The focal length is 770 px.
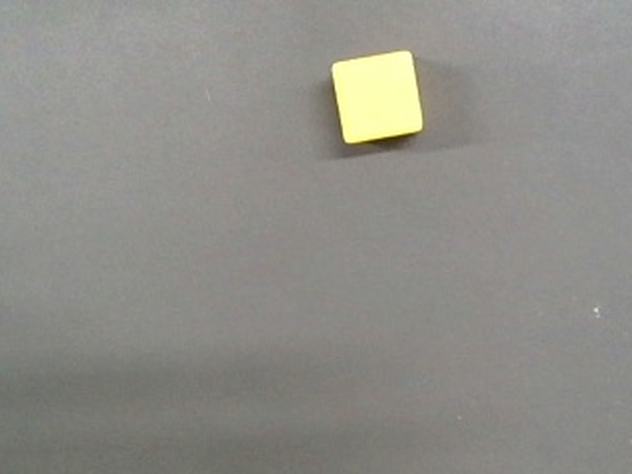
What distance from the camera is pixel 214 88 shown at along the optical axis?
0.536m

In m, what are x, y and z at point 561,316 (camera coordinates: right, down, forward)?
(0.172, 0.056, 0.526)

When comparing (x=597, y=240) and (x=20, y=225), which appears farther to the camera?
(x=20, y=225)

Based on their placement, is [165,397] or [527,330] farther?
[165,397]

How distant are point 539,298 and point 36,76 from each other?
1.263 feet

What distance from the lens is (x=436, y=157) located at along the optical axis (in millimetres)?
522

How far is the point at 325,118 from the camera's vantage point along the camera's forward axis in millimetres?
529

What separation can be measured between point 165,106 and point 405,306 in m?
0.218

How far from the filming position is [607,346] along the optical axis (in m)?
0.524

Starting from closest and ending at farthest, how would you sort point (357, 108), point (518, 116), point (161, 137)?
point (357, 108)
point (518, 116)
point (161, 137)

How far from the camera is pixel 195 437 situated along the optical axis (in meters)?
0.578

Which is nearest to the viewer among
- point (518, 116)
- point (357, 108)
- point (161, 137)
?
point (357, 108)

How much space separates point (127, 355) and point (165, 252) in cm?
8.5

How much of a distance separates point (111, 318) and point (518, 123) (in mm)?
322

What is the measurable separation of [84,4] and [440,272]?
1.005 ft

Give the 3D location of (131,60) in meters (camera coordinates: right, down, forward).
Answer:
(-0.126, -0.121, 0.542)

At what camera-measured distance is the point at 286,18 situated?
0.522 meters

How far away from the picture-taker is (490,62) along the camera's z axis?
1.664 ft

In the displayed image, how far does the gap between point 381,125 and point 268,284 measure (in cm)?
14.9

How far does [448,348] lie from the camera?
540 millimetres

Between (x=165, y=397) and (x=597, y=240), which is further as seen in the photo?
(x=165, y=397)

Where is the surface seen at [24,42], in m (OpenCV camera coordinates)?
(-0.201, -0.134, 0.552)

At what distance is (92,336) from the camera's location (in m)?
0.578
